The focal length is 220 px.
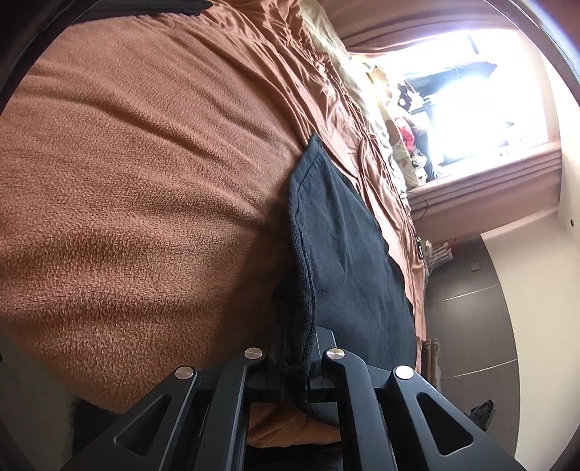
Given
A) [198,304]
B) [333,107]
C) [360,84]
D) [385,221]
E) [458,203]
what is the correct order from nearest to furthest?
1. [198,304]
2. [333,107]
3. [385,221]
4. [360,84]
5. [458,203]

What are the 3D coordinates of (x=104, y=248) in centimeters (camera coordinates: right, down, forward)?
(-7.5, -0.1, 6.6)

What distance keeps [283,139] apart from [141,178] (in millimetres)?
182

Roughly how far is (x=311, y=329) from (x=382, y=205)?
2.109 ft

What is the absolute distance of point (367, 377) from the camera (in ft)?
0.213

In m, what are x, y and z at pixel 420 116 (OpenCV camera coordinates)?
(1.487, -1.572, 1.928)

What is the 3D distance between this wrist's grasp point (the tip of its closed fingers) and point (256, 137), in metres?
0.162

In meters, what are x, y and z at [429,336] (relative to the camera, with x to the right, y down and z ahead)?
(1.140, 0.702, 1.505)

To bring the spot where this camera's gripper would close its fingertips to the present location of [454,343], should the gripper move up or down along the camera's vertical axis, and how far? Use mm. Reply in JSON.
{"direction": "down", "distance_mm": 694}

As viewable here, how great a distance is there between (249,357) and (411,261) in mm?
887

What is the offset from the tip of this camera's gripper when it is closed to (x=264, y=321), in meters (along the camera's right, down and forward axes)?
(-0.017, 0.009, 0.005)

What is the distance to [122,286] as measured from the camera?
0.227ft

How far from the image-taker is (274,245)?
0.167 metres

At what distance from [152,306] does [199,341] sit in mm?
31

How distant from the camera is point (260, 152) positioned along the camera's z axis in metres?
0.193

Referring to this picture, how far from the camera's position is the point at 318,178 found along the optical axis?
0.264m

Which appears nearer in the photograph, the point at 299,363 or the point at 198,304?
the point at 299,363

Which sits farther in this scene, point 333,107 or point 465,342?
point 465,342

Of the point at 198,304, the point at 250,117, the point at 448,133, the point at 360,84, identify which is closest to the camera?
the point at 198,304

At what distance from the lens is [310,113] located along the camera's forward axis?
352 millimetres

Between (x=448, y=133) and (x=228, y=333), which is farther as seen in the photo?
(x=448, y=133)

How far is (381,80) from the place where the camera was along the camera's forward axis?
46.94 inches

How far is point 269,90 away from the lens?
0.746ft

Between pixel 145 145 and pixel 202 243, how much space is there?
2.59 inches

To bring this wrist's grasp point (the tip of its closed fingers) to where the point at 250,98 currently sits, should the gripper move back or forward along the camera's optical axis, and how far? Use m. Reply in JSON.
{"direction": "forward", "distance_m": 0.071}

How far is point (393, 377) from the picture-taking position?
0.208 ft

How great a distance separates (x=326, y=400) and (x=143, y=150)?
14.5 centimetres
